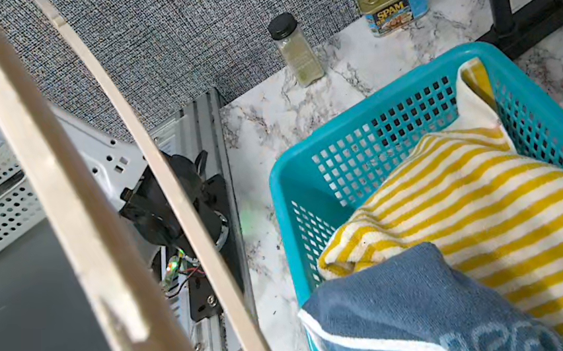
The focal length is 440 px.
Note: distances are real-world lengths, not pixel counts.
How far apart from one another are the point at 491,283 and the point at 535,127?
14.2 centimetres

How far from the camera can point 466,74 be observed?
0.432 m

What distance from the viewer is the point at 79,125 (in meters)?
0.489

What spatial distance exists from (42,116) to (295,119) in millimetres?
595

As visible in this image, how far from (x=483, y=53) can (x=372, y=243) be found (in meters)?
0.213

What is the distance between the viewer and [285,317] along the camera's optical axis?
19.93 inches

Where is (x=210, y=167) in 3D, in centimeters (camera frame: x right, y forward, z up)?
(-10.9, 71.7, 1.5)

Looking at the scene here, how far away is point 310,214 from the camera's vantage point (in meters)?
0.482

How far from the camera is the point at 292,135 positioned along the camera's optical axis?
0.662 meters

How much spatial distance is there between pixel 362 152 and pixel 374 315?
225 mm

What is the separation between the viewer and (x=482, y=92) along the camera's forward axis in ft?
1.430

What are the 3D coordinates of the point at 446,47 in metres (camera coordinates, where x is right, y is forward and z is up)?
(0.234, 0.596, 0.170)

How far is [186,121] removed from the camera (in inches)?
32.19

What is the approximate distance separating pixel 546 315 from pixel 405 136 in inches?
8.84

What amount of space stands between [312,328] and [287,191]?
0.509 feet

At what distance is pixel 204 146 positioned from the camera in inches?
29.59

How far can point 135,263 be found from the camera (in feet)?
0.267

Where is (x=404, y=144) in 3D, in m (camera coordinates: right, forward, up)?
(0.140, 0.488, 0.034)
